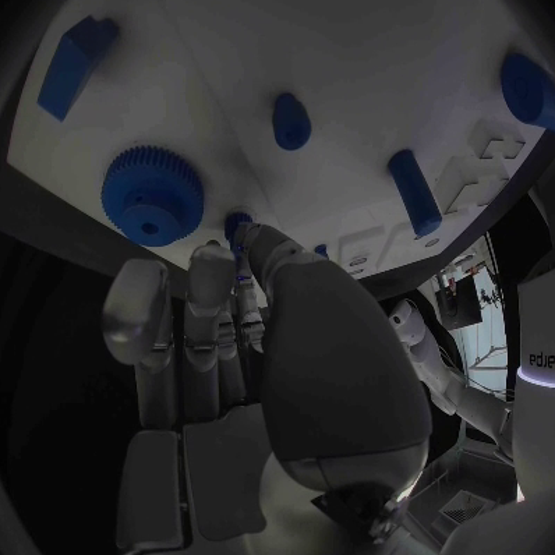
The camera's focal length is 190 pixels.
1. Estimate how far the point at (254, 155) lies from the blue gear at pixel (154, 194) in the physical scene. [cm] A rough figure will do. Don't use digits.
Five centimetres.
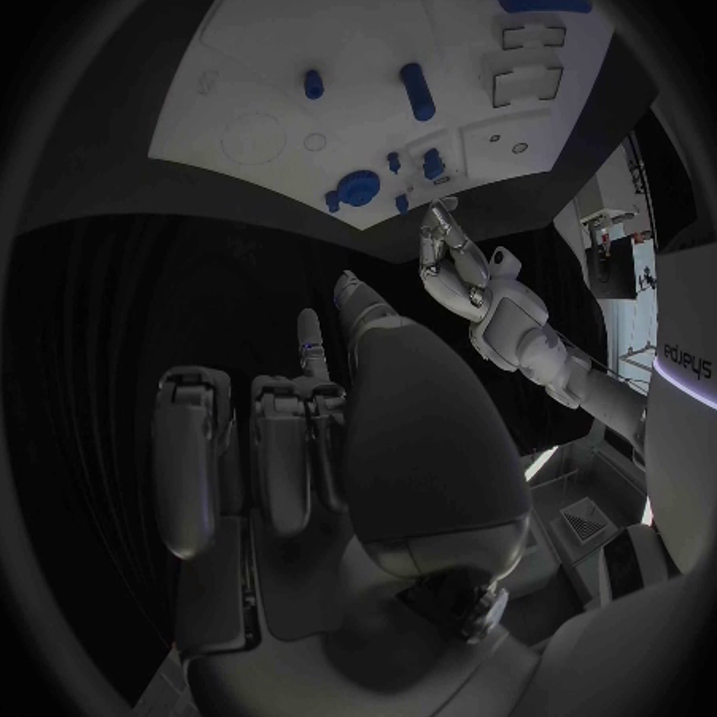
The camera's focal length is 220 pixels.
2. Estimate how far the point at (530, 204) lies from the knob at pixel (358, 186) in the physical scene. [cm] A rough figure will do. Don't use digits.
Forty-four centimetres.
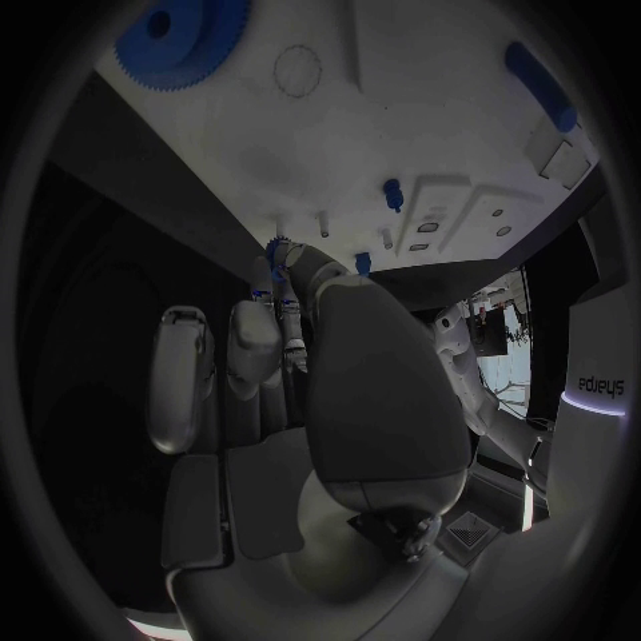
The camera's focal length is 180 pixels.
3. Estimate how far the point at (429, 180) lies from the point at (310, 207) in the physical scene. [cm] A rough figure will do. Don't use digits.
Ten centimetres.
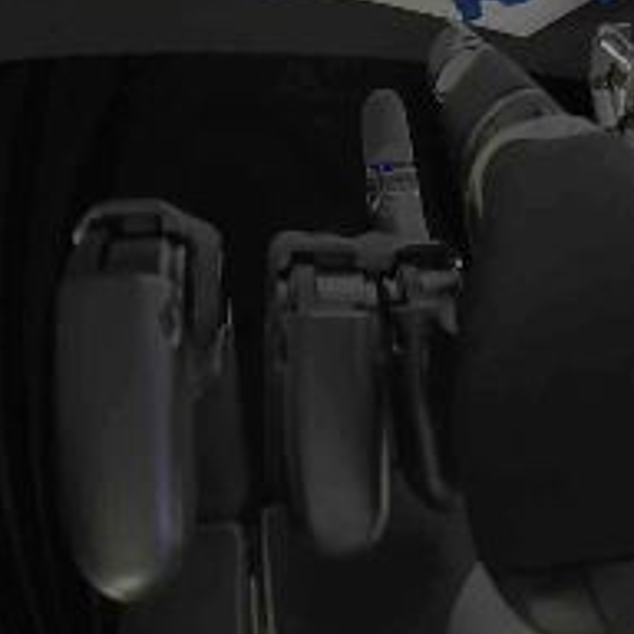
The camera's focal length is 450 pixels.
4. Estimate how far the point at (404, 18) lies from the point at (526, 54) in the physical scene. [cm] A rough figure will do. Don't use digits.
Twenty-five centimetres.
